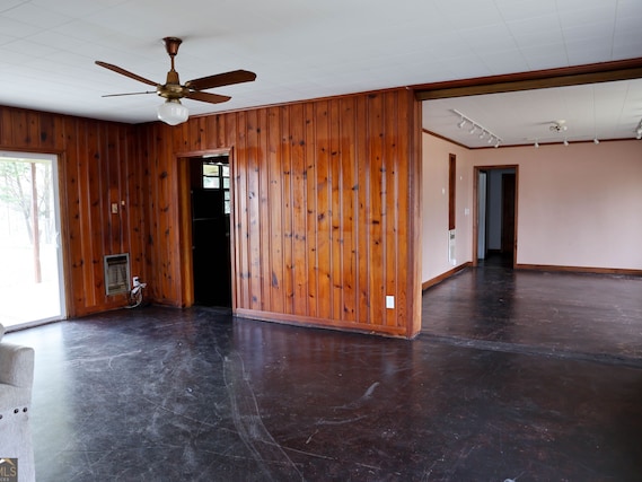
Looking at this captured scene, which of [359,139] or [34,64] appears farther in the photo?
[359,139]

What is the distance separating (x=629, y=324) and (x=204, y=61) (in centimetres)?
504

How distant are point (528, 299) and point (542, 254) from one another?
3330mm

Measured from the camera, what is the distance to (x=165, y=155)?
20.2ft

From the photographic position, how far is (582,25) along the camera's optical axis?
119 inches

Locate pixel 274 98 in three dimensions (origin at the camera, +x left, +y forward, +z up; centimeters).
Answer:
(50, 498, 153)

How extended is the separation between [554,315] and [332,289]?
265cm

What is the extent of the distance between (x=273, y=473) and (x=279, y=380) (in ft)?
4.12

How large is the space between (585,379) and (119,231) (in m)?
5.51

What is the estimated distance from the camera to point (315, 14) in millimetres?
2780

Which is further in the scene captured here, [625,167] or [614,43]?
[625,167]

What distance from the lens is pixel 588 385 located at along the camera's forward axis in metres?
3.49

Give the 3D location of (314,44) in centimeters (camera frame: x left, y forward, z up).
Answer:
(5, 330, 140)

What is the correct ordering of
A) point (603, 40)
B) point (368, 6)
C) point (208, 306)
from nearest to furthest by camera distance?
1. point (368, 6)
2. point (603, 40)
3. point (208, 306)

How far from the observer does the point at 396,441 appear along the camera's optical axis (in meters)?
2.68

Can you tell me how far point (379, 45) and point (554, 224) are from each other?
7172 millimetres

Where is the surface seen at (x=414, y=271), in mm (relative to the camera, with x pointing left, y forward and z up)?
(-933, 4672, -305)

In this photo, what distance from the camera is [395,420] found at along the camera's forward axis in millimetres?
2941

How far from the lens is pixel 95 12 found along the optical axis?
105 inches

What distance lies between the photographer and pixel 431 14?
9.23 ft

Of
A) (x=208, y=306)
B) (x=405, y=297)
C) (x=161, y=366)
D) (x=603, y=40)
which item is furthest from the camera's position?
(x=208, y=306)

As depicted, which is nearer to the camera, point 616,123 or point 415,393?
point 415,393

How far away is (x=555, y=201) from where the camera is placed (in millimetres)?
9128
